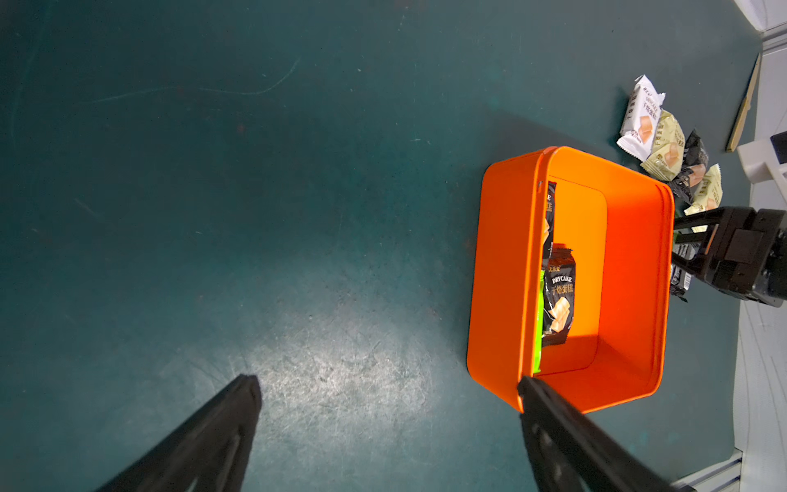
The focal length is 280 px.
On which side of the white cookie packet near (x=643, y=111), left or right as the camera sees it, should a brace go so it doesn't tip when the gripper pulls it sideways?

left

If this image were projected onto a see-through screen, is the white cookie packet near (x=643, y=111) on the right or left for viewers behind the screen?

left

